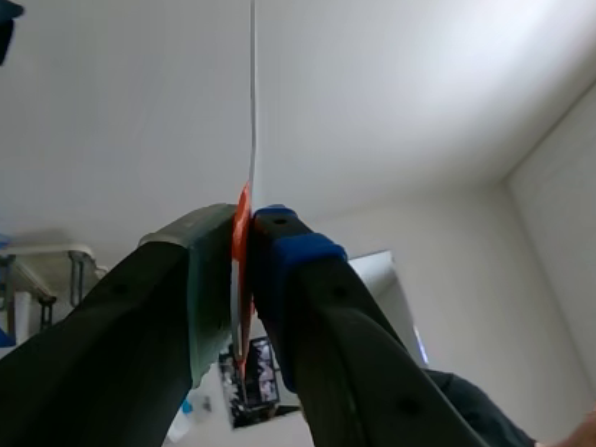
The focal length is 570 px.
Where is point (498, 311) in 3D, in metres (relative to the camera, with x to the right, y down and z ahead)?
(0.870, 0.380, 2.437)

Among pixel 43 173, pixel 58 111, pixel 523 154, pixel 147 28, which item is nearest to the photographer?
pixel 147 28

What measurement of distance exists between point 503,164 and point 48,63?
1.79 metres

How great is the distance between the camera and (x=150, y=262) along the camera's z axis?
94 millimetres

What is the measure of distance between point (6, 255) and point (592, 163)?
6.665ft

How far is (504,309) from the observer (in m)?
2.44

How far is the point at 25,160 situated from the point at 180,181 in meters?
0.49

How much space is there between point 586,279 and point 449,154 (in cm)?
72.4

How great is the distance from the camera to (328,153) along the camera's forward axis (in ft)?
6.32

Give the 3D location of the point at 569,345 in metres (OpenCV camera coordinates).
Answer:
(1.167, 0.526, 2.409)

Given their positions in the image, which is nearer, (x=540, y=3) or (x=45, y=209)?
(x=540, y=3)

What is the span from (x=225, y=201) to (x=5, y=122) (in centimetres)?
85.7

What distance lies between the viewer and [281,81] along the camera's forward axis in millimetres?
1480

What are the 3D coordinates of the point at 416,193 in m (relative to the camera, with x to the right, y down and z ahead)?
(0.512, -0.132, 2.429)

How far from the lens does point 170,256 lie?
3.80 inches

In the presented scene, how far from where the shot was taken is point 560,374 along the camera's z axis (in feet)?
7.82

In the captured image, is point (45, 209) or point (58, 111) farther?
point (45, 209)

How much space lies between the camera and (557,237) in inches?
89.30

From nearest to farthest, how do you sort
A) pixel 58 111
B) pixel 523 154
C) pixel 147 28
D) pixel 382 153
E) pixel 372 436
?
pixel 372 436 < pixel 147 28 < pixel 58 111 < pixel 382 153 < pixel 523 154

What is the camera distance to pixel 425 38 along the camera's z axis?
143.3 cm

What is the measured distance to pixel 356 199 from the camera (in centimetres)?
236.1

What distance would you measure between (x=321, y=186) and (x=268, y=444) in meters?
1.10

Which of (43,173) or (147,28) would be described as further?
(43,173)
